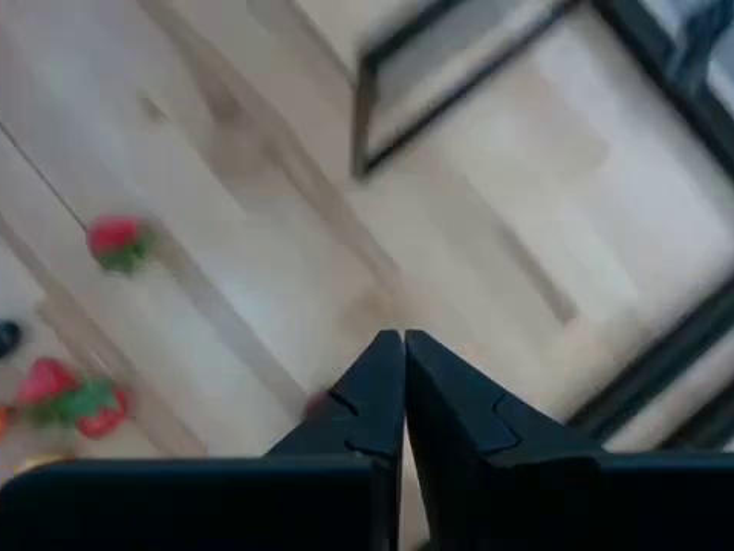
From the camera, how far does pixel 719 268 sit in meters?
0.331

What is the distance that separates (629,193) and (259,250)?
0.812ft

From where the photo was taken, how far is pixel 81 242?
0.318 metres

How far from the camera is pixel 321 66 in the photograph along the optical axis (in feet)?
1.073

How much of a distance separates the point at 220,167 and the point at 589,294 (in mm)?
255

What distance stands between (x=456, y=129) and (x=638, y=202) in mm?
131

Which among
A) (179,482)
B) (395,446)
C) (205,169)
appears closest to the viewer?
(179,482)

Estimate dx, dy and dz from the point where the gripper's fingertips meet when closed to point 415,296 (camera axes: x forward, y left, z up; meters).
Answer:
(0.216, -0.021, 0.005)

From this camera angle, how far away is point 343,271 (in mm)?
324

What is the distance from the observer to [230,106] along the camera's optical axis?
0.324 meters

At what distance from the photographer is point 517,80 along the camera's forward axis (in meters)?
0.330

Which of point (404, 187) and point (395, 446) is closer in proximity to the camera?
point (395, 446)

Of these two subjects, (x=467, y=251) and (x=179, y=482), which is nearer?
(x=179, y=482)

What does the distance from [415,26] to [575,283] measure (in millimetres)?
201

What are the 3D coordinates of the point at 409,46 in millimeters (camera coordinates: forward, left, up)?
(329, -28, 152)

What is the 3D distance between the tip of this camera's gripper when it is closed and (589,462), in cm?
7.0

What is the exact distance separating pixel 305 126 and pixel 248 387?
17.3 centimetres

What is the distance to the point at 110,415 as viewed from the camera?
297mm

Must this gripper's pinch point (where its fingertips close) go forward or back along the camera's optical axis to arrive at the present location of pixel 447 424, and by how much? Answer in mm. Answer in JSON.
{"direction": "back", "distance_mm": 33}

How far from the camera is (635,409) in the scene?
31.6cm

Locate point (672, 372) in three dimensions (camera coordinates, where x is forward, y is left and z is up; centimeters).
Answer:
(31.6, -19.5, -6.2)

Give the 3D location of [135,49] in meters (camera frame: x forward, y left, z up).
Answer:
(0.321, 0.151, 0.147)

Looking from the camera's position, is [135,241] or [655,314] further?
[655,314]

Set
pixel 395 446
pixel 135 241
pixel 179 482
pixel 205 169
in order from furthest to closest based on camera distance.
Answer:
pixel 205 169 > pixel 135 241 > pixel 395 446 > pixel 179 482

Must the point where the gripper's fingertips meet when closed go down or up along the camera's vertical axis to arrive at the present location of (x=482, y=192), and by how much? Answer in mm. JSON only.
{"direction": "up", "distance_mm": 73}

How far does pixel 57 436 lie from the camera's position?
0.314 meters

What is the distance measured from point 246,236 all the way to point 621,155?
254 millimetres
